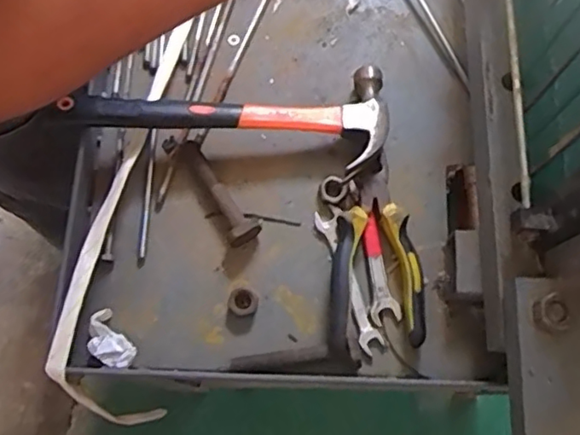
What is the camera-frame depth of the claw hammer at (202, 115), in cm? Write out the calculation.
Edge pixels: (54, 119), (382, 86)
Real span parallel to the image plane ≈ 32.2 cm
Span in the image = √((382 − 54)² + (119 − 86)²) = 330 px
Focal length ≈ 600 px
Distance = focal length × real span ÷ span in the image = 600 × 32.2 ÷ 330 = 58.5 cm
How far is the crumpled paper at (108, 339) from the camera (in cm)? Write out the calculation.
Edge pixels: (92, 314), (128, 367)
Real span parallel to the image plane ≈ 5.8 cm
Span in the image = √((128 − 92)² + (367 − 314)²) = 64 px
Distance = focal length × real span ÷ span in the image = 600 × 5.8 ÷ 64 = 54.4 cm
